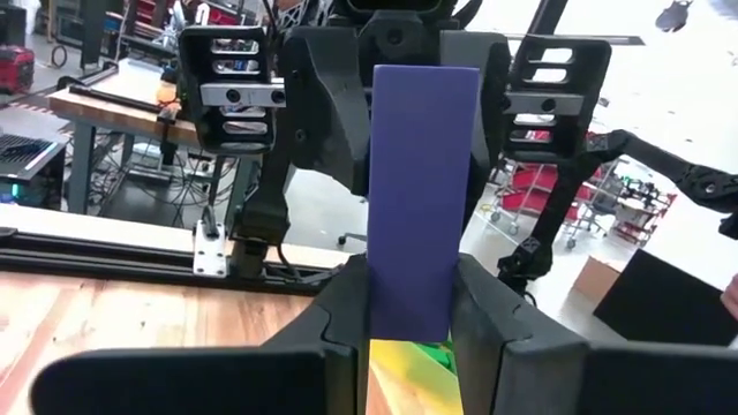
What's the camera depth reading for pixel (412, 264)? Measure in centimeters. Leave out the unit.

9.7

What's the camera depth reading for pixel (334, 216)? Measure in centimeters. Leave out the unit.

324.1

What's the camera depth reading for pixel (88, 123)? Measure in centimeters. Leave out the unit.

131.5

